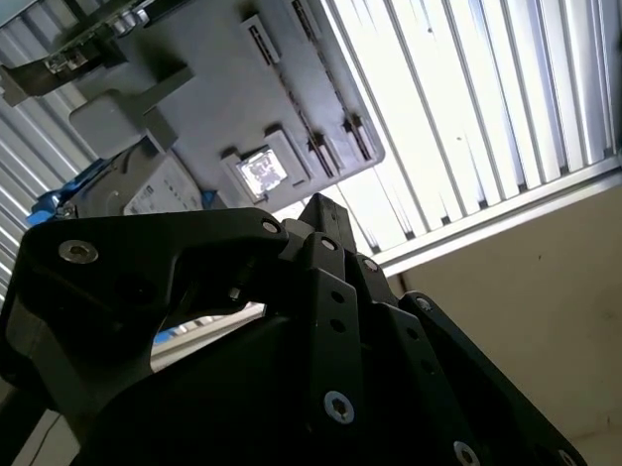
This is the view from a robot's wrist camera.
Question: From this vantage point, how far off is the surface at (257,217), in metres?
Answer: 0.114 m

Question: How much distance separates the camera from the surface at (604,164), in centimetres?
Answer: 37.4 cm

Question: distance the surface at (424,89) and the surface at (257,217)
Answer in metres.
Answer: 0.276 m

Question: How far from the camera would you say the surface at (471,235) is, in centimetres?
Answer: 41.5 cm

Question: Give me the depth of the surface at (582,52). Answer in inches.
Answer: 12.6 in

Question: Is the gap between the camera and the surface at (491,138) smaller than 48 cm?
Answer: Yes

